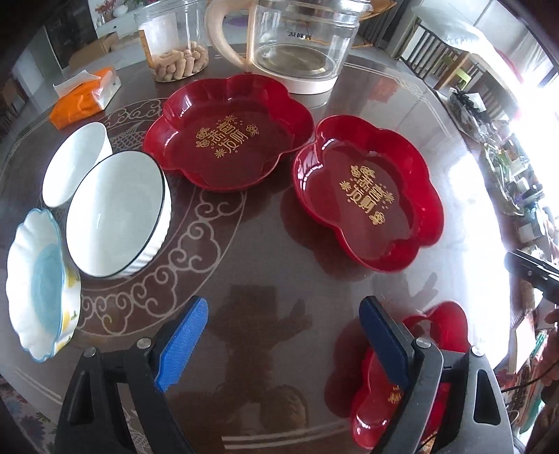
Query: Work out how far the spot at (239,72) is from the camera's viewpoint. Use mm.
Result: 269 millimetres
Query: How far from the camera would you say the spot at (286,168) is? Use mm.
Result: 228 millimetres
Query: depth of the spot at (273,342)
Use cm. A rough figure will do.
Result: 18 centimetres
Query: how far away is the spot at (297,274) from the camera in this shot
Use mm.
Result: 199 millimetres
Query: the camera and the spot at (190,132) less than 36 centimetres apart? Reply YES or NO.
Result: YES
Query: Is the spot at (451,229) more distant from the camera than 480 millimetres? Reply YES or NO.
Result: NO
